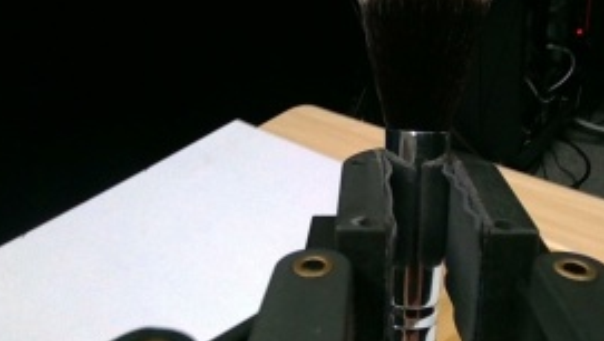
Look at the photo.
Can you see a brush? Yes
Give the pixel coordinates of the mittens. Not in view
